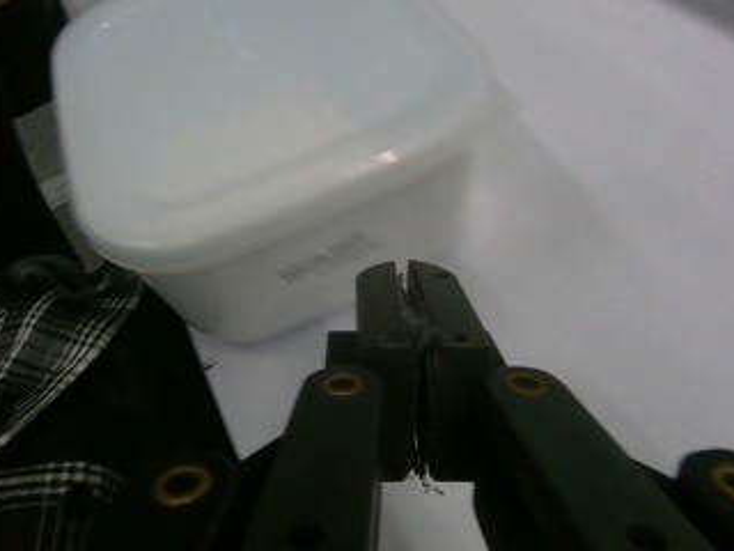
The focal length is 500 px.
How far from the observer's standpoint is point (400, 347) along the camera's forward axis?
7.9 centimetres

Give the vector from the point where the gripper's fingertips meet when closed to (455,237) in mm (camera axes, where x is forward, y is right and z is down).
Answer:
(66, 24, -20)

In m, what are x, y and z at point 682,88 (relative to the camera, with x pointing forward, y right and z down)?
(0.207, 0.131, -0.077)

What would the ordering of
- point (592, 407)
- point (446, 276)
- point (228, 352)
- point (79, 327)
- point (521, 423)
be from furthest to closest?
point (79, 327), point (228, 352), point (592, 407), point (446, 276), point (521, 423)

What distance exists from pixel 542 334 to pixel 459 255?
39 millimetres

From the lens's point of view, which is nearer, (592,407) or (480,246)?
(592,407)

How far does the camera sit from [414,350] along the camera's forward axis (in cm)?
8.1

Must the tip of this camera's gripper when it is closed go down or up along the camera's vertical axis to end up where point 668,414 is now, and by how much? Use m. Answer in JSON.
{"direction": "down", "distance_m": 0.033}

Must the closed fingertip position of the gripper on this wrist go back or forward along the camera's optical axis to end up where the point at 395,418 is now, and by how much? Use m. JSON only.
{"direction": "back", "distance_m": 0.034}

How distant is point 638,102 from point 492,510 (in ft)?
0.64

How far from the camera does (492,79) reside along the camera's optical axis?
0.22 m

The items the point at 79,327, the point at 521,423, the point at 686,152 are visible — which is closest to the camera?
the point at 521,423

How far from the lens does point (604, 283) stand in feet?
0.54

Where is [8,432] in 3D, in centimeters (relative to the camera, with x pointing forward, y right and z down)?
(20.2, -14.8, 6.5)

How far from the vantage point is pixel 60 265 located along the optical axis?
0.31 meters

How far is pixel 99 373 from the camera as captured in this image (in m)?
0.25

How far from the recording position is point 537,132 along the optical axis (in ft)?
0.67

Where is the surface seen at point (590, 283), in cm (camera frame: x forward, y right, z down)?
(16.6, 7.4, 0.3)

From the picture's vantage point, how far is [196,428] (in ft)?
0.77

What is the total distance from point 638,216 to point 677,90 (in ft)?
0.23

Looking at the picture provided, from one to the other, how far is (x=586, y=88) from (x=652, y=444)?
0.485 ft

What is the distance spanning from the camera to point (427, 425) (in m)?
0.08

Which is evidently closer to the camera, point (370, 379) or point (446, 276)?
point (370, 379)

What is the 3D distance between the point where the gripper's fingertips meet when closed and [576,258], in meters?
0.09

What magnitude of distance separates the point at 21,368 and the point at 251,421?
152 mm

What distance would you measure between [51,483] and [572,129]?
246mm

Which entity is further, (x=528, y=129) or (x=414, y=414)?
(x=528, y=129)
